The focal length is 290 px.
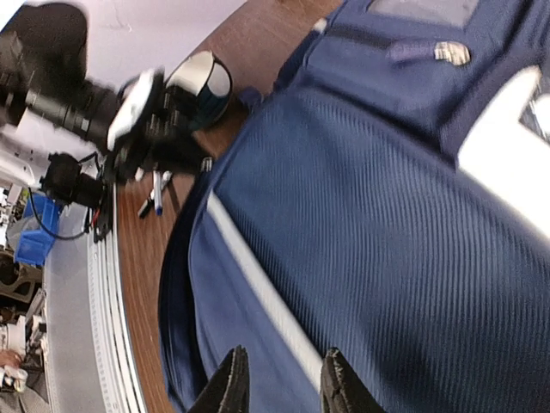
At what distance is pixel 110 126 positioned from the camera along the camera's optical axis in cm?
20.4

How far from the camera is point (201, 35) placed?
21.87 inches

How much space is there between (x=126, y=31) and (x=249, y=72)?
1.150ft

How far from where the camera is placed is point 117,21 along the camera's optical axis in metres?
0.457

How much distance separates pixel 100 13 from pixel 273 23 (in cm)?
37.3

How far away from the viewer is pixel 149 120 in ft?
0.540

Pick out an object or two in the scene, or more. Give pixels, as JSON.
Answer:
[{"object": "navy fabric", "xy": [369, 232]}]

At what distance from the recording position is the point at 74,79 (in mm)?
171

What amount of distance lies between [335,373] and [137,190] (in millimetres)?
466

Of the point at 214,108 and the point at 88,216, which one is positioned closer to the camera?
the point at 214,108

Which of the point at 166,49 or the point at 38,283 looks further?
the point at 38,283

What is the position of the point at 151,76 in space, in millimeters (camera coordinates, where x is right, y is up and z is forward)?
(-88, 89, 175)

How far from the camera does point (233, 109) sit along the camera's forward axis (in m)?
0.368

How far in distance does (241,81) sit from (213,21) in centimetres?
28.7

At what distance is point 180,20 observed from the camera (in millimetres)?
513

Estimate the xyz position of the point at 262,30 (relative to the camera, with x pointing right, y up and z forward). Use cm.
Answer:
(-2.7, 27.6, 40.6)

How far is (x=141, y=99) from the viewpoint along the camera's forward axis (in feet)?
0.548

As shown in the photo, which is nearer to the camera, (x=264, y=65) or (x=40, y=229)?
(x=264, y=65)
